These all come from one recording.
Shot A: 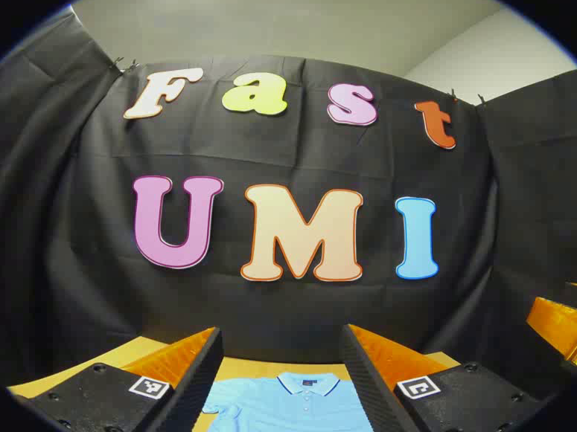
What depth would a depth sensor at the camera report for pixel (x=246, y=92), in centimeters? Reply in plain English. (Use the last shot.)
Approximately 77.2 centimeters.
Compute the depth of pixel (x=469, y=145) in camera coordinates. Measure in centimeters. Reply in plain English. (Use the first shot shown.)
70.2 centimeters.
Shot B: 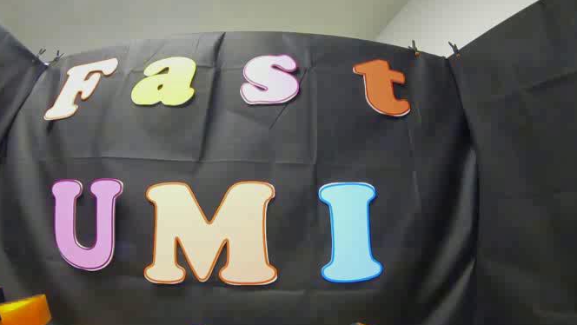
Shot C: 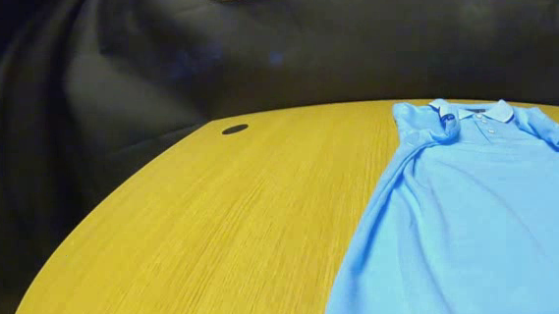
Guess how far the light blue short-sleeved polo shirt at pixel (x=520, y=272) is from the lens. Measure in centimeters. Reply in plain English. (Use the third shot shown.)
That's 14.0 centimeters.
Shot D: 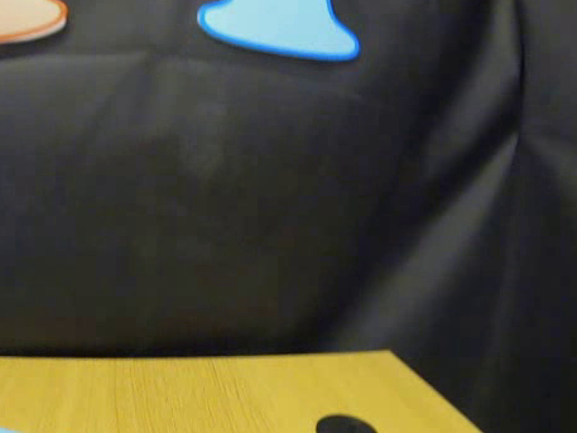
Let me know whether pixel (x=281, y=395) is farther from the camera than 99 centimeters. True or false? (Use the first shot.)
false
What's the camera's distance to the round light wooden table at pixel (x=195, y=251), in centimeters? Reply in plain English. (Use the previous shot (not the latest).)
Depth: 26.1 centimeters.
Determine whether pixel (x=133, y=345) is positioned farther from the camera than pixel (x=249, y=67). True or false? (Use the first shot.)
false
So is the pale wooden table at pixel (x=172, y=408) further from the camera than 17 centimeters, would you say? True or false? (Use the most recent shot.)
true
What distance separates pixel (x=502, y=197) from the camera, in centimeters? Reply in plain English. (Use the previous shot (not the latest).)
Estimated at 21.9 centimeters.
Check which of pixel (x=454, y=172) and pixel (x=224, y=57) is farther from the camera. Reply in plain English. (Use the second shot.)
Pixel (x=224, y=57) is the more distant one.
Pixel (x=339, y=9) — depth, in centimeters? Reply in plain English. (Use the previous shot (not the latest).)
Pixel (x=339, y=9) sits about 57.8 centimeters away.
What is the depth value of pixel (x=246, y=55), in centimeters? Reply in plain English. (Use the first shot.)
Looks like 83.5 centimeters.
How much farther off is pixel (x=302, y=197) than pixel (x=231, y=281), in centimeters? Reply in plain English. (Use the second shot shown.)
Depth difference is 12.4 centimeters.
